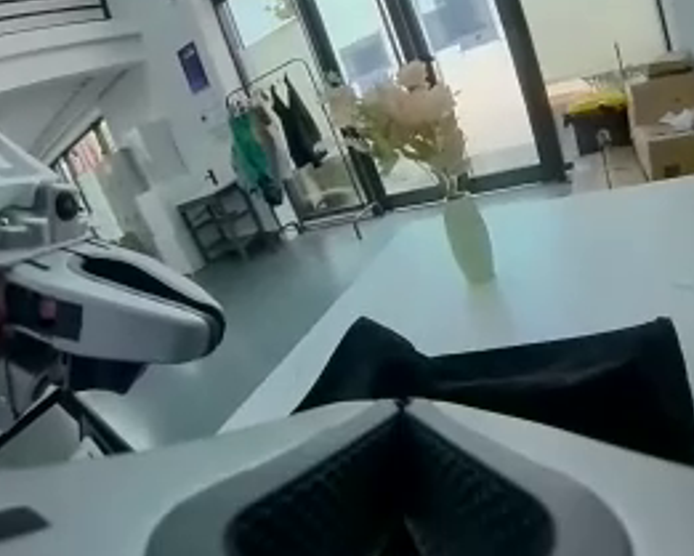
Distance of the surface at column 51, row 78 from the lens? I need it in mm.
3147 mm
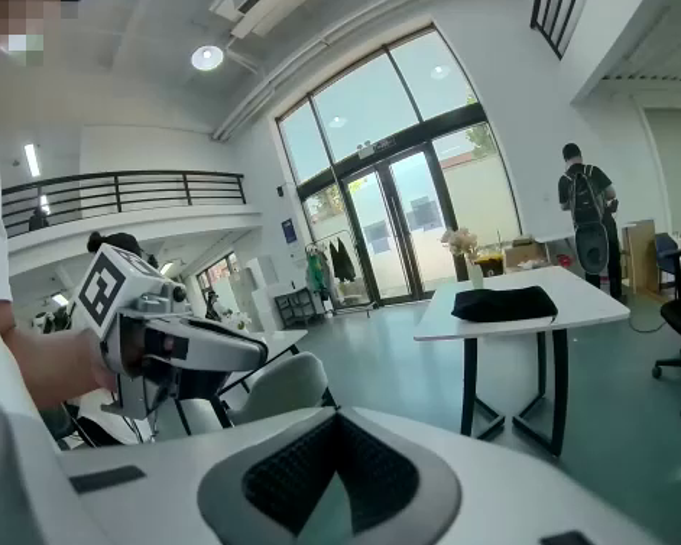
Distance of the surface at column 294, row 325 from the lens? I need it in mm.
4538 mm
